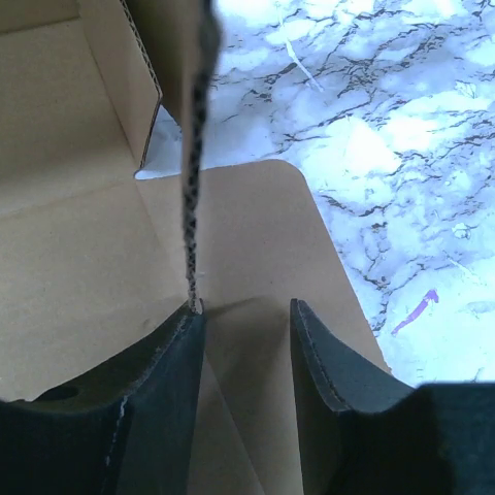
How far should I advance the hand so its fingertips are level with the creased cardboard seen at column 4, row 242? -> 1.2 cm forward.
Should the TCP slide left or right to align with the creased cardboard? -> Hmm, left.
